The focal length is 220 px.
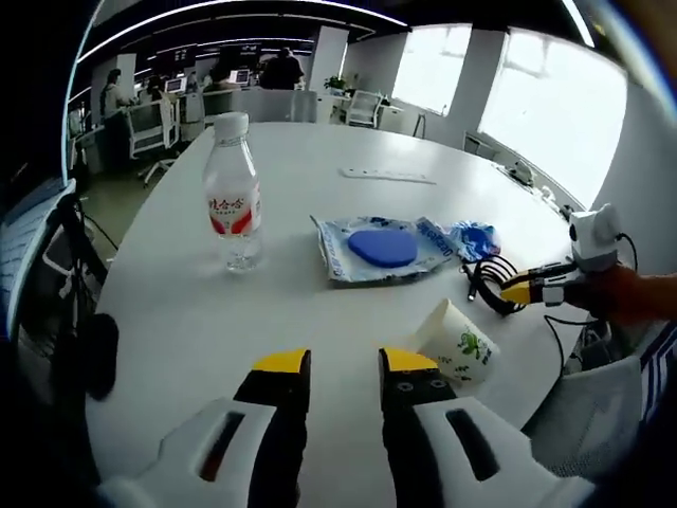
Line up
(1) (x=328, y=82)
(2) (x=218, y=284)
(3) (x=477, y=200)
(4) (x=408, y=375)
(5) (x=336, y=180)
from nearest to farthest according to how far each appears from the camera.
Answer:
1. (4) (x=408, y=375)
2. (2) (x=218, y=284)
3. (5) (x=336, y=180)
4. (3) (x=477, y=200)
5. (1) (x=328, y=82)

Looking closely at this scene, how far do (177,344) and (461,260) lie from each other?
16.44 inches

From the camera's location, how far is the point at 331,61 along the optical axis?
4.048 m

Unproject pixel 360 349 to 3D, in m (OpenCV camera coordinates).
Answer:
(0.015, 0.097, 0.208)

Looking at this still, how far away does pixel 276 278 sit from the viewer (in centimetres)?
25.4

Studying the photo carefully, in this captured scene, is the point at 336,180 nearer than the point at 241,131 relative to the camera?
No

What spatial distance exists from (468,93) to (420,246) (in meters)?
3.226

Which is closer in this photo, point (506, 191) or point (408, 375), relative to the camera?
point (408, 375)

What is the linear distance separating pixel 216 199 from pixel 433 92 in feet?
13.249

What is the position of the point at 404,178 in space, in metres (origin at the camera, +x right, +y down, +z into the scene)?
(0.157, -0.197, 0.559)

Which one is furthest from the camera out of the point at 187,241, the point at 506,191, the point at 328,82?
the point at 328,82

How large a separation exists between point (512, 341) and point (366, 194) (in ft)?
1.248

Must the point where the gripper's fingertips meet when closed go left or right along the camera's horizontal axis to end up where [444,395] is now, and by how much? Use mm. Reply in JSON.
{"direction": "right", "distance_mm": 41}

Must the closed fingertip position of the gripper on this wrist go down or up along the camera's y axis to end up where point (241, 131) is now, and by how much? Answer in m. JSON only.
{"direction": "up", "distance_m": 0.151}

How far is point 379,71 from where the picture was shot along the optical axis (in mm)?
3861

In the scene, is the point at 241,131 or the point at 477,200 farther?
the point at 477,200

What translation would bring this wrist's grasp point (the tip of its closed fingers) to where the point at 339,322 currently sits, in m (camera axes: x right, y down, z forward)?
(-0.004, 0.023, 0.104)

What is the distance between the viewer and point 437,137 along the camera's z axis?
2.868 m

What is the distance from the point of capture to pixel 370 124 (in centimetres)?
298.1

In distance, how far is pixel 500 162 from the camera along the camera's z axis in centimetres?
204.2

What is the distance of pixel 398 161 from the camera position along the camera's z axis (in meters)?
0.667

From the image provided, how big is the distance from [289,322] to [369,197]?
0.310 metres

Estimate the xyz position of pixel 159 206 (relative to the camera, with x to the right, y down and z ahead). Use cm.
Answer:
(-34.9, -8.6, 30.5)

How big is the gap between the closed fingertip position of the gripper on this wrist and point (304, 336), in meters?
0.098

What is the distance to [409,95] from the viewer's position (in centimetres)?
330.4

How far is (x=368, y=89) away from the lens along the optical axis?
4.359 m

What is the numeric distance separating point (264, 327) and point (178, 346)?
0.098 metres
